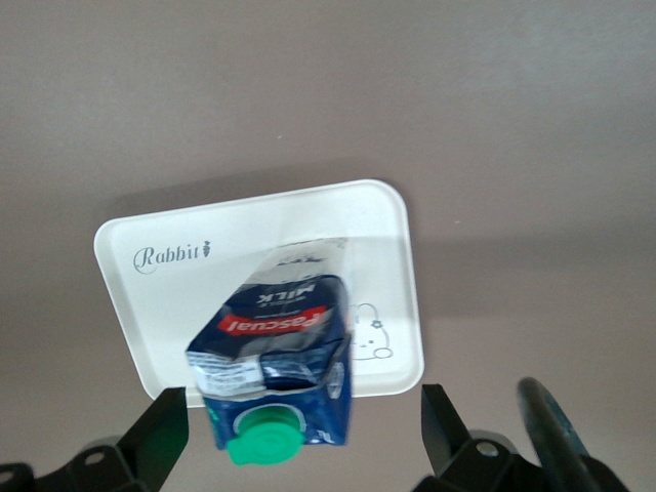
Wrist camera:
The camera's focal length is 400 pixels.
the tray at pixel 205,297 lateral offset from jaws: 0.112 meters left.
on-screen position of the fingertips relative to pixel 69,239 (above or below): Below.
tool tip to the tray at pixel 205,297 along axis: 0.232 meters.
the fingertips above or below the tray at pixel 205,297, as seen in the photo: Below.
